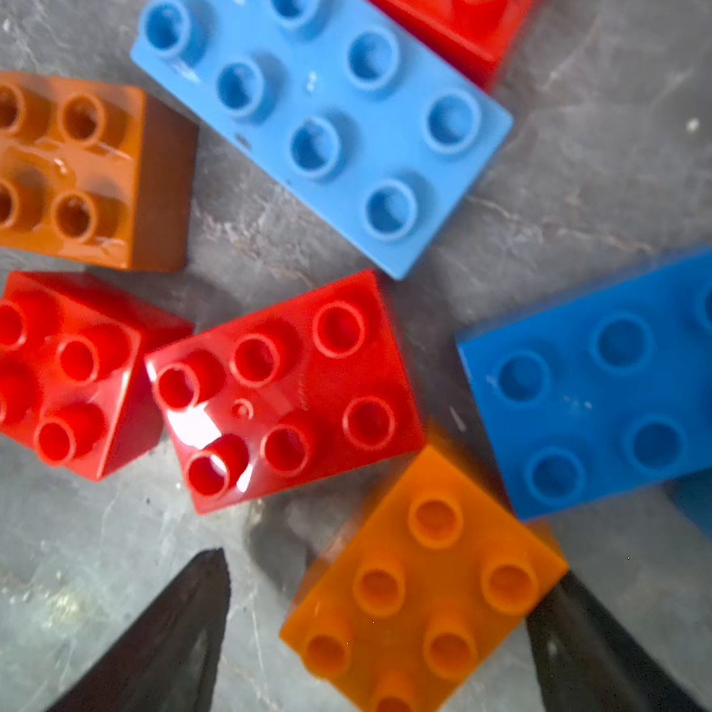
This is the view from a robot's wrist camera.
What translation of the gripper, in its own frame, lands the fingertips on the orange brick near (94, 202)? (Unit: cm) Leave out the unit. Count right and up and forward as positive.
[-5.1, 7.1, 1.6]
